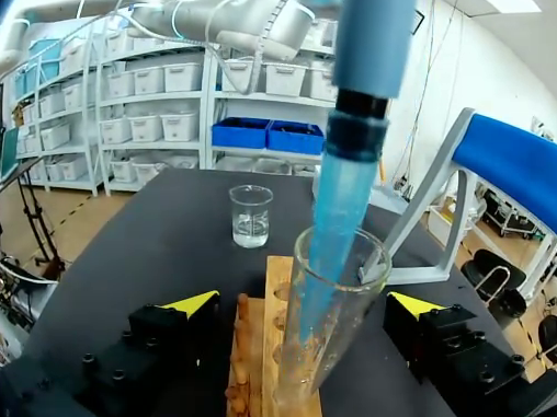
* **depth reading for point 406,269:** 0.31 meters
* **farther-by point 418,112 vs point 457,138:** 1.75 meters
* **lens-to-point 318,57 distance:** 1.65 meters
